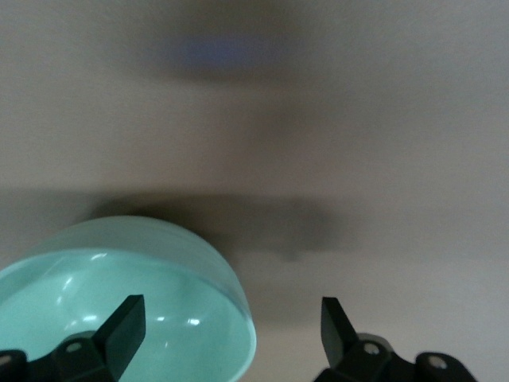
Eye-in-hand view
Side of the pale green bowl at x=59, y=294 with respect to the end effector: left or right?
Left
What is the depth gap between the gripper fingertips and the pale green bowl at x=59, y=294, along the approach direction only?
Approximately 1.7 cm
